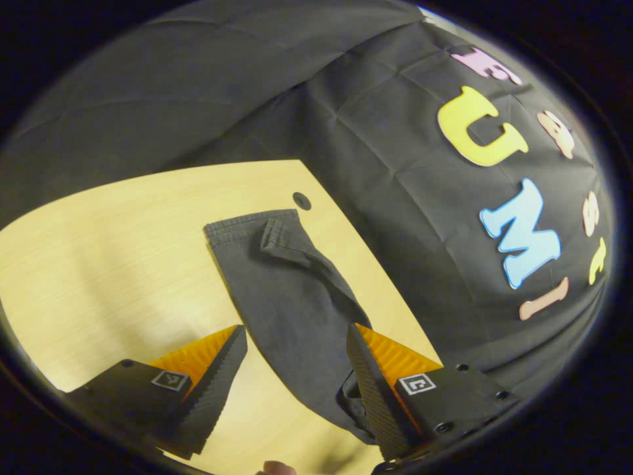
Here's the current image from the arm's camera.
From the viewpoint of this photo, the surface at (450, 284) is 23.5 inches away.
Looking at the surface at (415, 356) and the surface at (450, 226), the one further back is the surface at (450, 226).
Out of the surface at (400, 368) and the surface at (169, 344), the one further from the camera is the surface at (169, 344).
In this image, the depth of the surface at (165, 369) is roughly 2.4 inches.
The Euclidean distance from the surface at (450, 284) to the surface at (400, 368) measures 26.4 inches.
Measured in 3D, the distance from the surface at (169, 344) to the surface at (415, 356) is 10.5 inches.
